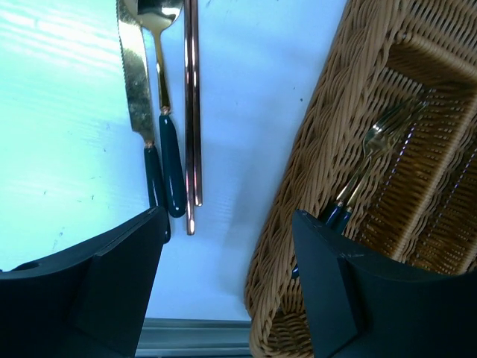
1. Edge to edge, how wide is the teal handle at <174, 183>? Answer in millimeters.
14 mm
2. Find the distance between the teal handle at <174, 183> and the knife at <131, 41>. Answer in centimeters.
10.3 cm
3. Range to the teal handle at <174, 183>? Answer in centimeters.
22.7 cm
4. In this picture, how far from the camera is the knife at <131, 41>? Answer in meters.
0.194 m
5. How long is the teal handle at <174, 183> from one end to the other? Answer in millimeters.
81 mm
